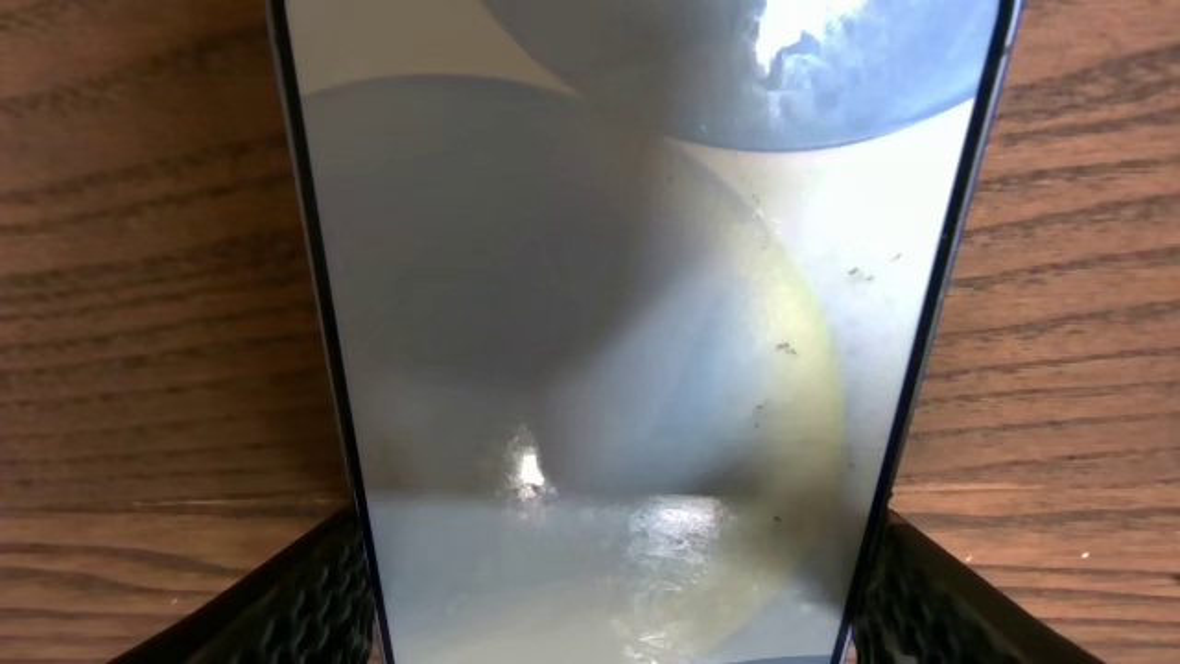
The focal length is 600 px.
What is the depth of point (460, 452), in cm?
7.9
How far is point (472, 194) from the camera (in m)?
0.066
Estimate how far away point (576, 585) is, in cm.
8.7
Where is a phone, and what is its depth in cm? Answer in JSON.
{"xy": [637, 187], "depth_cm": 6.5}
